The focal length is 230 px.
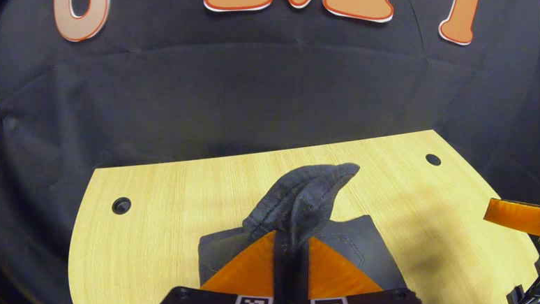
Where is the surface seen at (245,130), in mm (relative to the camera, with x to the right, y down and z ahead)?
(-63, -63, 571)

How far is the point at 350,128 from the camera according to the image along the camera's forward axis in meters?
0.590

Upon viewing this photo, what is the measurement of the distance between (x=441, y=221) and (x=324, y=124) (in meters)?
0.407

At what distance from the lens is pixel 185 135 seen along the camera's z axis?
57.0 cm

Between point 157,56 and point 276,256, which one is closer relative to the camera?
point 276,256

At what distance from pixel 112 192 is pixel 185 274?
0.344m

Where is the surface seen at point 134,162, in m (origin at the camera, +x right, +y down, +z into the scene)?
(-0.443, 0.044, 0.631)

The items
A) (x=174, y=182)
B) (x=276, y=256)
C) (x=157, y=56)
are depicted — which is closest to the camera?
(x=276, y=256)

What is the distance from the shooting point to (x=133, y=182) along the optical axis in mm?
543

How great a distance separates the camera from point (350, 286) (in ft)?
0.256

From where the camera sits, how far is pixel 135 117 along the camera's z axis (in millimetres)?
516

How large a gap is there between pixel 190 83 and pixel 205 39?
119mm

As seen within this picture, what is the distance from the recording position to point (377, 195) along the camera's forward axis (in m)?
0.469

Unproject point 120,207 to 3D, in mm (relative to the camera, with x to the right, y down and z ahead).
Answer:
(-387, 166, 464)

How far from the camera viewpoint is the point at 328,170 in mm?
173

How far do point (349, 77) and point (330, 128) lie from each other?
174 millimetres

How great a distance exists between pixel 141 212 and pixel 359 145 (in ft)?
2.080

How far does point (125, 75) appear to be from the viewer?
0.429m

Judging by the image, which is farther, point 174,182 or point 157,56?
point 174,182

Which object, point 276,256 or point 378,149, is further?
point 378,149

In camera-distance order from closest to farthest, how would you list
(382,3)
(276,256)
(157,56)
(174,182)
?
(276,256), (382,3), (157,56), (174,182)

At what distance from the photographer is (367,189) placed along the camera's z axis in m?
0.487

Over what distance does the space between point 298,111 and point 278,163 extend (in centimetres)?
17.6
